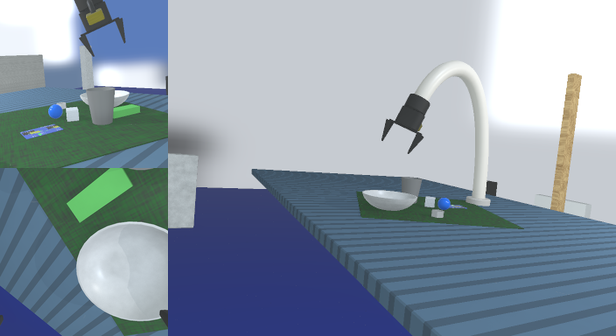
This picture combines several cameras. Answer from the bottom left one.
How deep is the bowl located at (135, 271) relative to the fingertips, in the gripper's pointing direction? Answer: For the fingertips to be even with the bowl located at (135, 271), the arm must advance 16.6 cm.
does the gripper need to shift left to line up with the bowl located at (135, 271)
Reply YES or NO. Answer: NO
